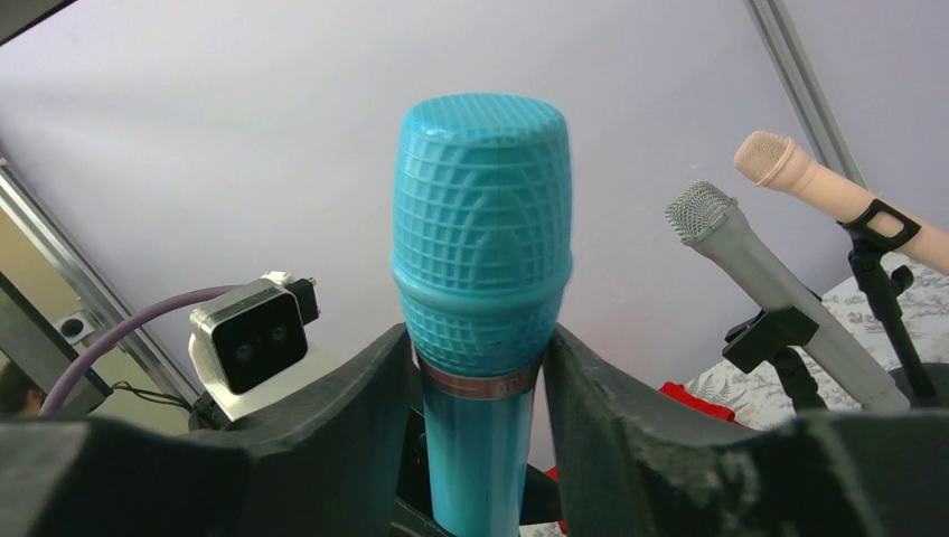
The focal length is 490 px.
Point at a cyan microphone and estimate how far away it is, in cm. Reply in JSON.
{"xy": [482, 262], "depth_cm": 10.3}
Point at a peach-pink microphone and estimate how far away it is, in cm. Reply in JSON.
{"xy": [772, 161], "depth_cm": 43.7}
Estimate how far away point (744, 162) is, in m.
0.45
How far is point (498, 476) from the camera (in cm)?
14.5
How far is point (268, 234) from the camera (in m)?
0.71
